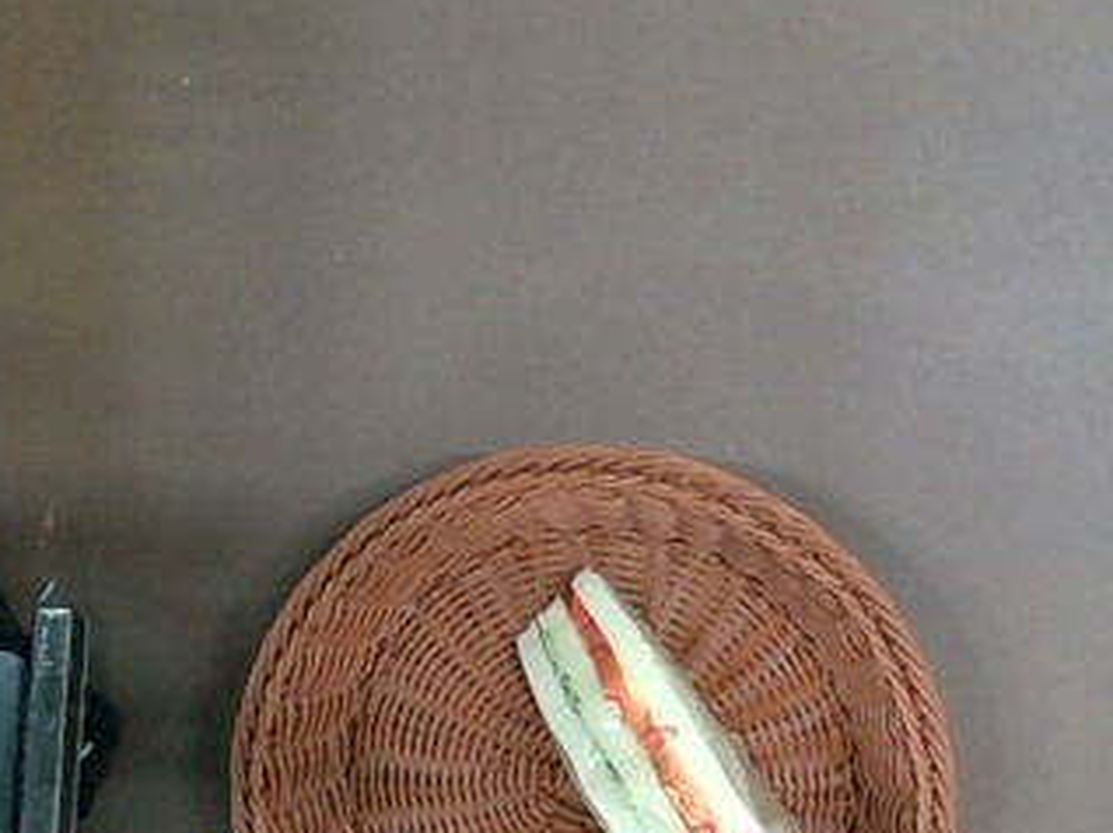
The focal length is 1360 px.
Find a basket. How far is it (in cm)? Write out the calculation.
Location: (362, 799)
Edge pixels: (232, 796), (957, 796)
Apparent span = 957 - 232 = 725 px
Real span: about 29.3 cm
Depth = focal length * real span / apparent span = 1360 * 29.3 / 725 = 55.0 cm
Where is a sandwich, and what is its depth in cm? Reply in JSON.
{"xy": [656, 754], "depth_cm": 50.0}
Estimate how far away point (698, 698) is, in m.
0.523
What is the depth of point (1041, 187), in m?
0.555
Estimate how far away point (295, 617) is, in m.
0.543
